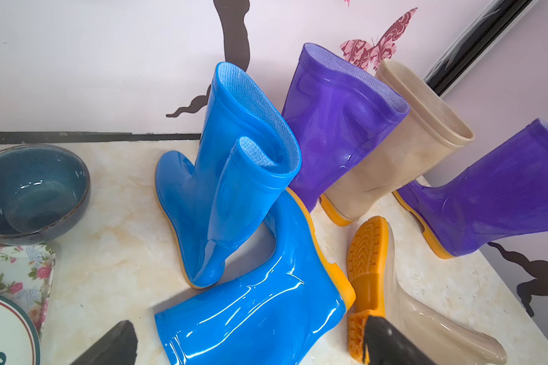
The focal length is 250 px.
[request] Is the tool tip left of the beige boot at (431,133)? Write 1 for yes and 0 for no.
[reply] 1
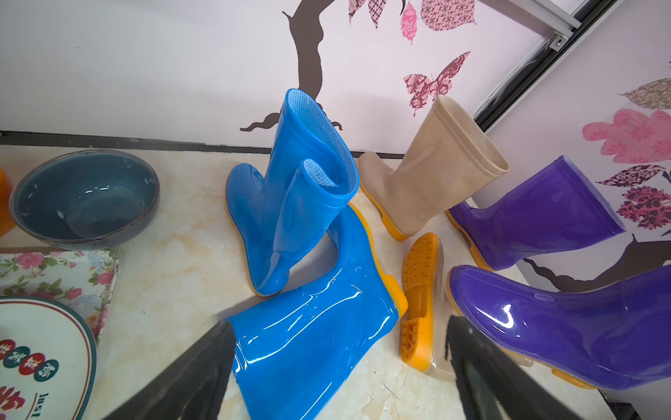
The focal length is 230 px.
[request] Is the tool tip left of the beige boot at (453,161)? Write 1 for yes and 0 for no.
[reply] 1
